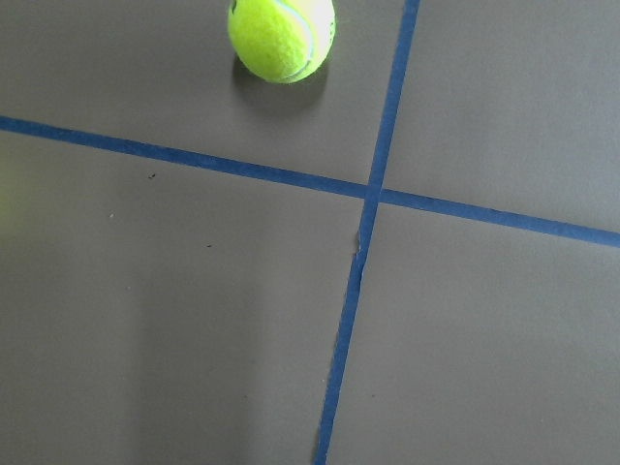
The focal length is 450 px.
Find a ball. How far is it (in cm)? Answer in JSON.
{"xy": [281, 37], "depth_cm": 26.0}
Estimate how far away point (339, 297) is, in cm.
33.2
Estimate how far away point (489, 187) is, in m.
0.325
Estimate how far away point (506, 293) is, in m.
0.330
